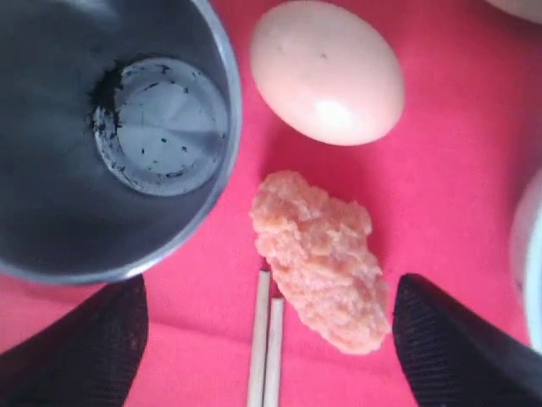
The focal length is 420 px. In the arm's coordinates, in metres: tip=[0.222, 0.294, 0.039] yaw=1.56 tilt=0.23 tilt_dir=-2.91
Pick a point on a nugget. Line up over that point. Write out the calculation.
Nugget: pixel (320, 259)
Going straight down, the gripper lands at: (277, 267)
Error right in the picture ~ 0.015 m
Error up in the picture ~ 0.005 m
Picture right, in the arm's axes = (cos(yaw), sin(yaw)) = (cos(1.56), sin(1.56)) = (0.011, 1.000)
Picture up, in the arm's axes = (-sin(yaw), cos(yaw)) = (-1.000, 0.011)
Move = error right * picture right + error up * picture up = 0.015 * (0.011, 1.000) + 0.005 * (-1.000, 0.011) = (-0.005, 0.015) m
Target = tip + move = (0.222, 0.294) + (-0.005, 0.015) = (0.217, 0.309) m
Distance to move = sqrt((-0.005)**2 + 0.015**2) = 0.016 m
Lined up before the move (within 0.02 m)? 0.016 < 0.02, so yes
